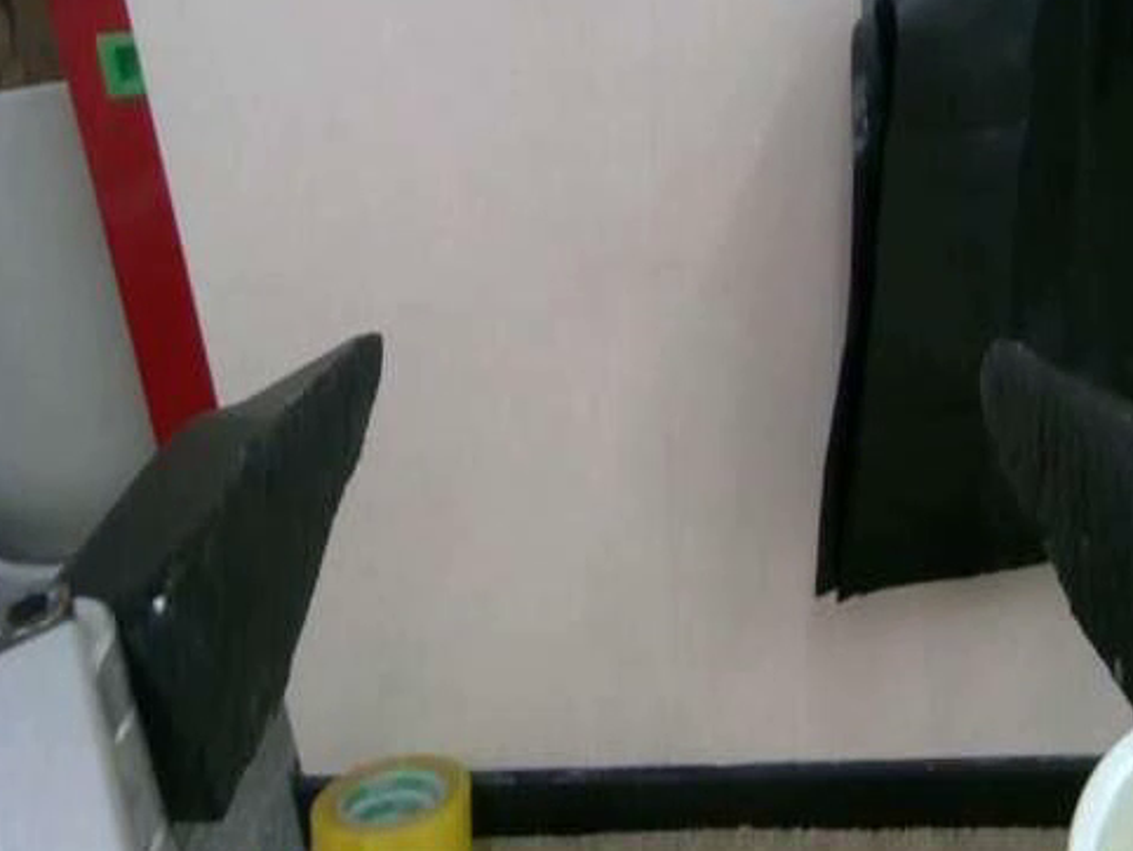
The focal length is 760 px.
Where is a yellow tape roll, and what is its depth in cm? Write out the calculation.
Pixel: (400, 809)
Endpoints: (310, 824), (469, 804)
Size in pixels = √((469 − 310)² + (824 − 804)²) = 160 px
True size ≈ 11.7 cm
Distance from the camera = focal length × true size / size in pixels = 760 × 11.7 / 160 = 55.6 cm
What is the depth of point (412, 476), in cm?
57.9
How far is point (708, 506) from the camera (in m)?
0.573
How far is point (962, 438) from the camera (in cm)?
47.5
